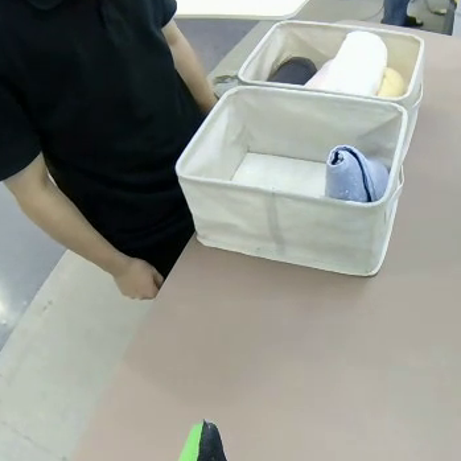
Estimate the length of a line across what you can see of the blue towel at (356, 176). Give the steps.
Real size ≈ 6.1 cm
Opposite edges: (352, 202), (361, 152)
Size in pixels = √((361 - 352)² + (202 - 152)²) = 51 px
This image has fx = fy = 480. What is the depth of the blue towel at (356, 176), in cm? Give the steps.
Depth = focal length × real size / size in pixels = 480 × 6.1 / 51 = 57.4 cm
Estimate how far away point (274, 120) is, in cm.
74.4
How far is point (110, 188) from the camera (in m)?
0.799
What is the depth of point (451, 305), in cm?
63.0
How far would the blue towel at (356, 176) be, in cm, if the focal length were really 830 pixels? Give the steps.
Depth = focal length × real size / size in pixels = 830 × 6.1 / 51 = 99.3 cm
